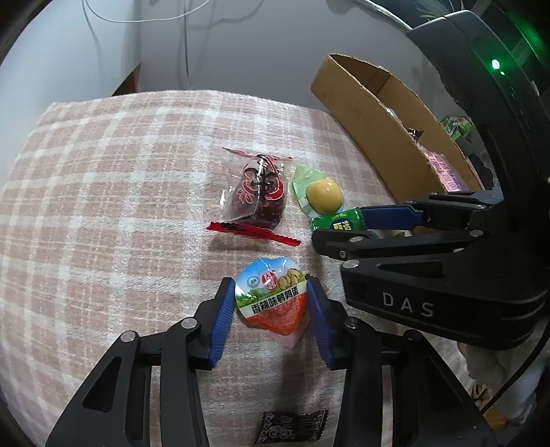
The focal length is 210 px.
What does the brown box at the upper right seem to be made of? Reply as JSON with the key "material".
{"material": "cardboard"}

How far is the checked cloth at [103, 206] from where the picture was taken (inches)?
4.7 in.

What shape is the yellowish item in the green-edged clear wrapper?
Round, like a ball

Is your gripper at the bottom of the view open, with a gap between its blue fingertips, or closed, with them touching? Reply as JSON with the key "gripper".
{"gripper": "open"}

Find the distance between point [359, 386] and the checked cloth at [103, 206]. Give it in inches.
7.0 in.

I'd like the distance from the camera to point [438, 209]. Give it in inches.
4.1 in.

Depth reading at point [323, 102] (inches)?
8.8 in.

